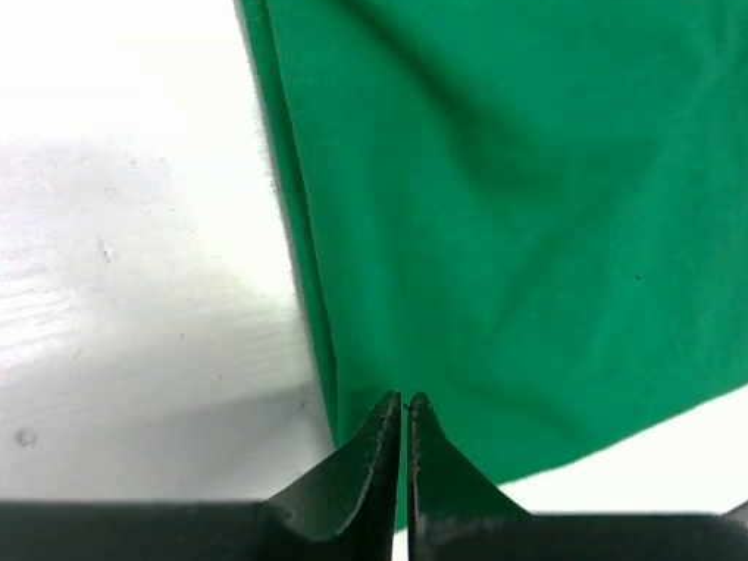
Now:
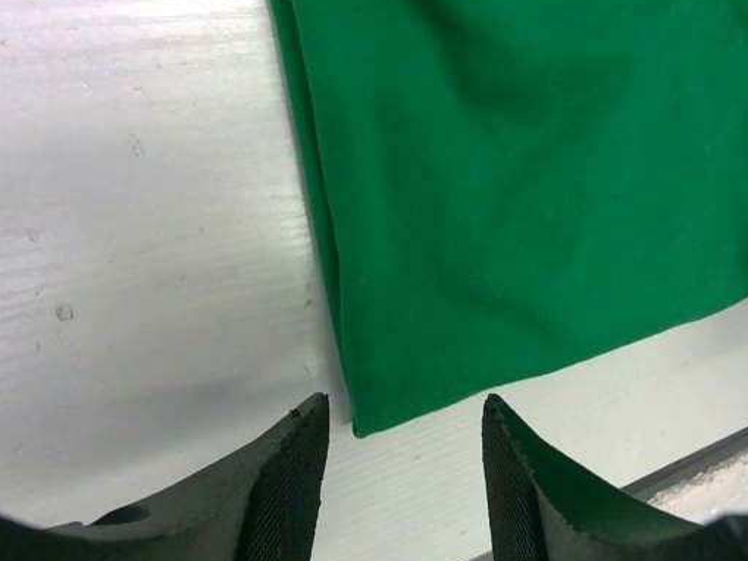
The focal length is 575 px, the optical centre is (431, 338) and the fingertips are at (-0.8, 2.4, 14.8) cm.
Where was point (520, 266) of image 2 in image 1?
[535, 356]
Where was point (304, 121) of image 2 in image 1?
[299, 217]
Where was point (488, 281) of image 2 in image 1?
[500, 374]
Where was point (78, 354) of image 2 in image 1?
[42, 480]
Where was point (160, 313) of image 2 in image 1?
[137, 428]
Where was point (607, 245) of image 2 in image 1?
[627, 327]
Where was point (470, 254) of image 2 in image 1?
[481, 348]
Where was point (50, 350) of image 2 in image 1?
[9, 477]
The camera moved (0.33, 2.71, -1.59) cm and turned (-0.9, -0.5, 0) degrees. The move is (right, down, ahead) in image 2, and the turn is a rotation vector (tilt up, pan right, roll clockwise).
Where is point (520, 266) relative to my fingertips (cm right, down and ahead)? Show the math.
In image 1: (535, 356)
Lens distortion: small
Corrected for the turn = (535, 356) rotated by (0.9, 0.5, 0) degrees = (540, 347)
Disparity in y = 347 - 266 = 81 px
Pixels from centre = 347 - 338 = 9 px
Depth = (focal length · move down - pixels from centre · move ahead) / disparity = (575 · 2.71 - 9 · (-1.59)) / 81 = (1558.25 - (-14.31)) / 81 = 1572.56 / 81 = 19.4 cm
Right of the camera = (x - centre x) · depth / focal length = (520 - 431) · 19.4 / 575 = 3.0 cm
Down from the camera = (y - centre y) · depth / focal length = (266 - 338) · 19.4 / 575 = -2.4 cm
Offset = (right, down, depth) - fingertips = (3.0, -2.4, 19.4) - (-0.8, 2.4, 14.8) = (3.8, -4.8, 4.6) cm
Is that point where the fingertips would close? no
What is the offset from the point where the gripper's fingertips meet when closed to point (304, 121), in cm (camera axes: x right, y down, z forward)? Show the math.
In image 1: (299, 217)
Lens distortion: small
Corrected for the turn = (299, 217) rotated by (0.9, 0.5, 0) degrees = (304, 208)
Disparity in y = 208 - 121 = 87 px
Pixels from centre = 208 - 338 = -130 px
Depth = (focal length · move down - pixels from centre · move ahead) / disparity = (575 · 2.71 - (-130) · (-1.59)) / 87 = (1558.25 - 206.7) / 87 = 1351.55 / 87 = 15.5 cm
Right of the camera = (x - centre x) · depth / focal length = (304 - 431) · 15.5 / 575 = -3.4 cm
Down from the camera = (y - centre y) · depth / focal length = (121 - 338) · 15.5 / 575 = -5.8 cm
Offset = (right, down, depth) - fingertips = (-3.4, -5.8, 15.5) - (-0.8, 2.4, 14.8) = (-2.6, -8.2, 0.7) cm
Is that point where the fingertips would close? no
